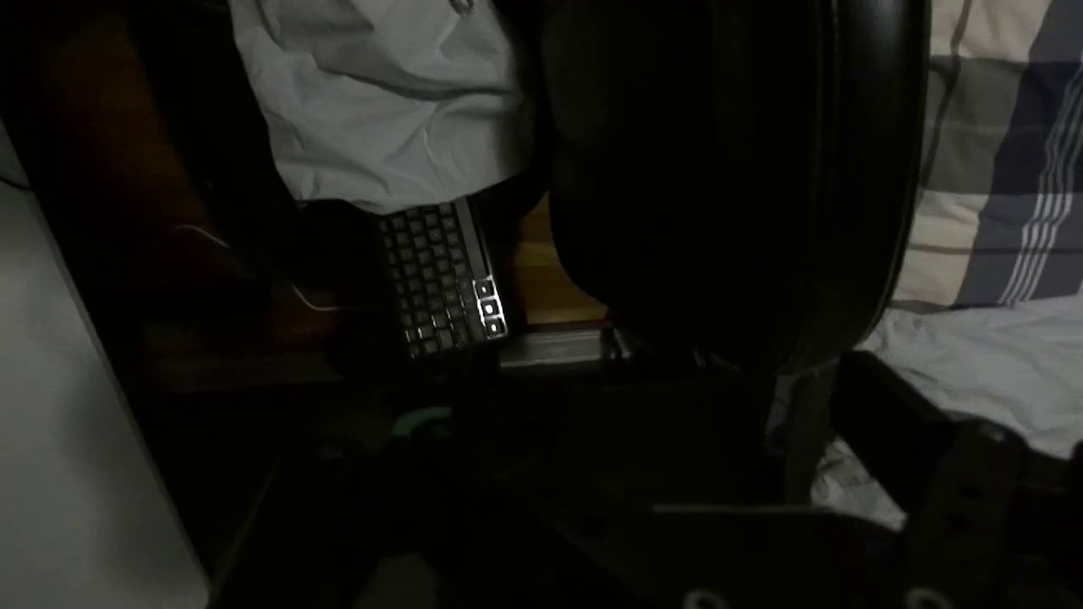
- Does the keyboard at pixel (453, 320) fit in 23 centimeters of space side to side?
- yes
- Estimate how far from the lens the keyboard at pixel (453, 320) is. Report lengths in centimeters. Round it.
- approximately 74 centimeters
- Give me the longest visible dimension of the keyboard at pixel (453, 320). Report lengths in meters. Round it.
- approximately 0.18 meters
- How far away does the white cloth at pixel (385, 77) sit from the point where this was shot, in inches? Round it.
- approximately 28 inches
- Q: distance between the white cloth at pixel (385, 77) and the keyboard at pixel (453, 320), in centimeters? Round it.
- approximately 29 centimeters
